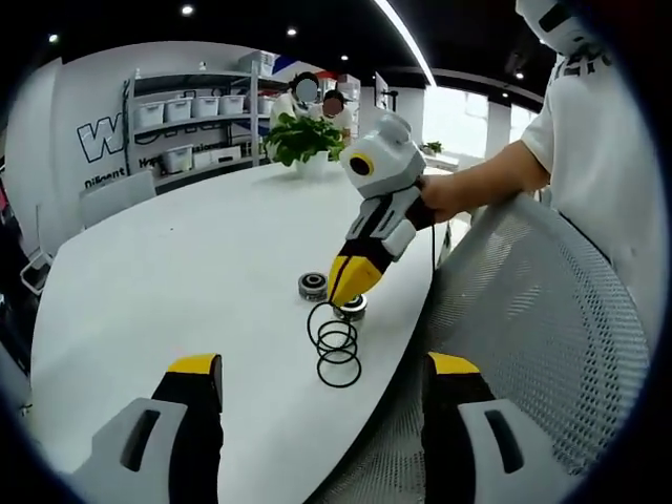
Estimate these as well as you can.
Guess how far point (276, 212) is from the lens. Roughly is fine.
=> 57 cm or so.
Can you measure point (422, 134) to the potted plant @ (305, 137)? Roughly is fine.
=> Somewhere around 514 cm.
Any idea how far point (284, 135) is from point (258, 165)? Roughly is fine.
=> Somewhere around 193 cm.
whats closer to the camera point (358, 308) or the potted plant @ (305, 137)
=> Point (358, 308) is the nearer one.
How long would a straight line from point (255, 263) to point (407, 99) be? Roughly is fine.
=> I get 602 cm.
